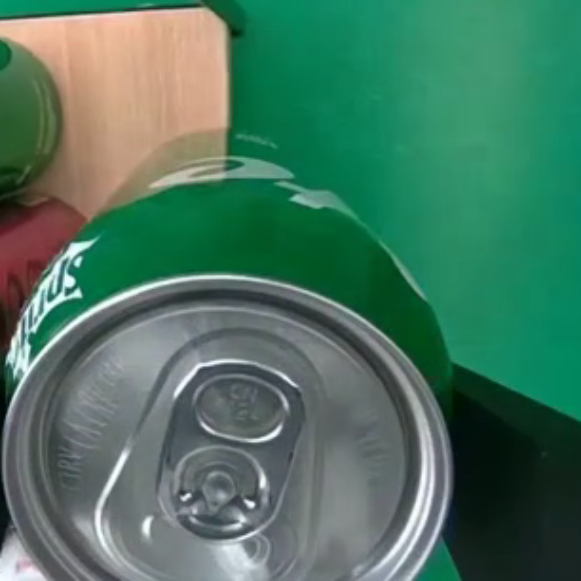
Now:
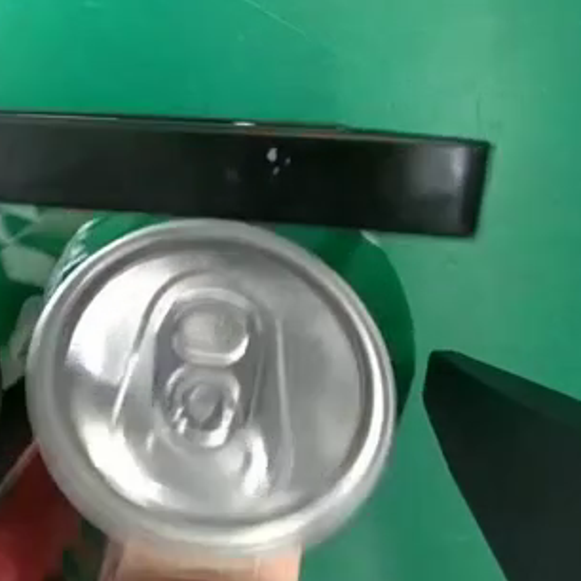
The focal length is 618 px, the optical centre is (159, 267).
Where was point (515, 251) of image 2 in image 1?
[395, 109]
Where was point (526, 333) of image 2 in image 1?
[412, 179]
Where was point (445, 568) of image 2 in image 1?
hidden
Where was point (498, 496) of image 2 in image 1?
on the gripper
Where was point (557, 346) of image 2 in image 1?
[438, 188]
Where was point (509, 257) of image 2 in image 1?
[391, 114]
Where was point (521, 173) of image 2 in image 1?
[392, 41]
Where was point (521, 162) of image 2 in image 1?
[391, 31]
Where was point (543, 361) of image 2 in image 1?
[429, 203]
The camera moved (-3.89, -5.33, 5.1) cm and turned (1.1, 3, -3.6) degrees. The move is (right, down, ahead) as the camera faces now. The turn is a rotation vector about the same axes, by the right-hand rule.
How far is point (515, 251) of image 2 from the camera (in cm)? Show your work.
Same point in image 1: (395, 109)
Lens distortion: small
With the camera's turn undone = (395, 109) rotated by (-1.1, -3, 3.6) degrees = (366, 138)
Disparity in x = 366 - 515 = -149 px
Pixels from centre = 366 - 159 = 207 px
Depth = (focal length · move right - pixels from centre · move ahead) / disparity = (618 · (-3.89) - 207 · 5.1) / (-149) = (-2404.02 - 1055.7) / (-149) = -3459.72 / (-149) = 23.2 cm
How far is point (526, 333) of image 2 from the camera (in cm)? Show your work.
Same point in image 1: (412, 179)
Lens distortion: small
With the camera's turn undone = (412, 179) rotated by (-1.1, -3, 3.6) degrees = (379, 207)
Disparity in x = 379 - 526 = -147 px
Pixels from centre = 379 - 159 = 220 px
Depth = (focal length · move right - pixels from centre · move ahead) / disparity = (618 · (-3.89) - 220 · 5.1) / (-147) = (-2404.02 - 1122) / (-147) = -3526.02 / (-147) = 24.0 cm
